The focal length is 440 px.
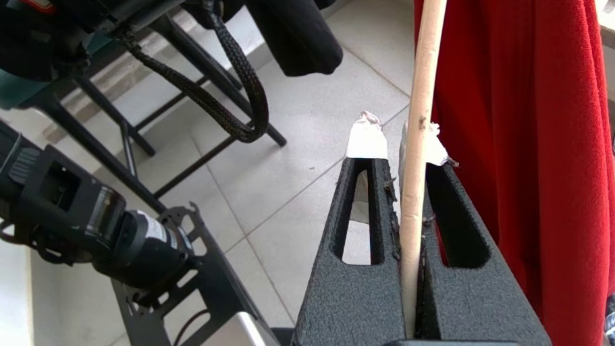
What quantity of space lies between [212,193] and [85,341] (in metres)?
0.56

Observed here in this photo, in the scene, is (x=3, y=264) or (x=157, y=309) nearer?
(x=157, y=309)

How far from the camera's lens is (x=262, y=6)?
0.60 meters

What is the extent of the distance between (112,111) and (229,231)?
0.59 metres

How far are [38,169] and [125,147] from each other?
3.434 ft

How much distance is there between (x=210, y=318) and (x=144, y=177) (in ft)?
4.04

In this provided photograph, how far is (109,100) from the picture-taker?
153.1 centimetres

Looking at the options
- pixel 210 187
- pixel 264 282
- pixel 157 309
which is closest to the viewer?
pixel 157 309

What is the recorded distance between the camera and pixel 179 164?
1641mm

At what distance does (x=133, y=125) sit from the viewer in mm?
1645

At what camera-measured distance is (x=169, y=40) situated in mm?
1099

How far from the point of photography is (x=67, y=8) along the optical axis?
259 millimetres

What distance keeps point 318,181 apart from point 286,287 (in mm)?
312

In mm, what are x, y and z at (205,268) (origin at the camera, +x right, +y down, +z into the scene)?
(-137, 129, 624)

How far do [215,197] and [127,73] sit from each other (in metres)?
0.52

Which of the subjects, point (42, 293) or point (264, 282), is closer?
point (264, 282)

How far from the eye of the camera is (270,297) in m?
1.15

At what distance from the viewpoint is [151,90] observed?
160.2cm

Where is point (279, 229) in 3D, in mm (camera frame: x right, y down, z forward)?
(-74, 156, 1253)

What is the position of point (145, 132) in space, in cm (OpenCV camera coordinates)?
(-60.6, -15.6, 171.5)

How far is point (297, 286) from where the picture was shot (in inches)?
44.45

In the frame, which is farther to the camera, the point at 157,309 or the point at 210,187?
the point at 210,187

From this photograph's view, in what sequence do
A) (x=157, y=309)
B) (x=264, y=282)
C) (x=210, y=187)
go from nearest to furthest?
(x=157, y=309) < (x=264, y=282) < (x=210, y=187)
